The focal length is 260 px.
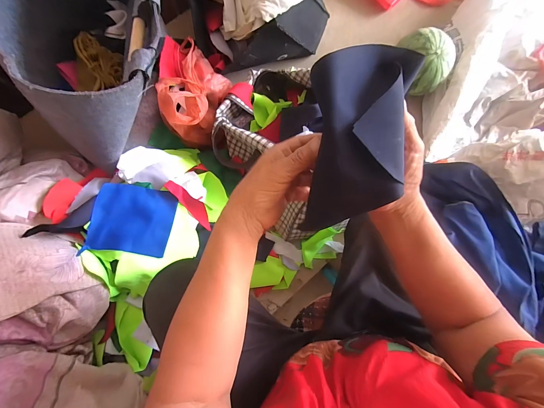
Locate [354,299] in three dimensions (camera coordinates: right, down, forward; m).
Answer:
(0.138, 0.159, 0.431)

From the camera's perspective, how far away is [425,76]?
726 mm

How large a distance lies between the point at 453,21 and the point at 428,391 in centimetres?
108.8

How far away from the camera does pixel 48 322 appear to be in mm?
451

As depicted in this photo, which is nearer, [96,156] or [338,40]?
[96,156]

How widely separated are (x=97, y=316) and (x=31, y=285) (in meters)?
0.131

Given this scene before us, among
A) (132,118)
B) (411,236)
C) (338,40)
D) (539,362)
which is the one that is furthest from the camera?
(338,40)

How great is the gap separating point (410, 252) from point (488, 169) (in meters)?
0.504

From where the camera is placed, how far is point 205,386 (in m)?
0.249

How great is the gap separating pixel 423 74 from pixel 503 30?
23.8 cm

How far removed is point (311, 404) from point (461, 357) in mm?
178

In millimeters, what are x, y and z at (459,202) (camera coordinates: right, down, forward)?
(455, -5, 628)

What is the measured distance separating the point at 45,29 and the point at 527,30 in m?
1.387

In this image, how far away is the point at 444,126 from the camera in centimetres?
74.0

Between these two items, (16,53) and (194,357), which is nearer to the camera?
(194,357)

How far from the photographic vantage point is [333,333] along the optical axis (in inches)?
16.41

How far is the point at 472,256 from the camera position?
559 millimetres

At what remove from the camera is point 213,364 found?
0.256 meters

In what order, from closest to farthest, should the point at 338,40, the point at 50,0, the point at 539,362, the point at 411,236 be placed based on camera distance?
the point at 539,362, the point at 411,236, the point at 50,0, the point at 338,40

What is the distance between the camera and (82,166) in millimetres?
617

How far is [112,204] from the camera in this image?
1.817 feet

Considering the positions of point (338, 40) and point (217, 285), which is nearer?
point (217, 285)

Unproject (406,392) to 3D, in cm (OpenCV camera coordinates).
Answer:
(11.3, 15.9, 21.8)
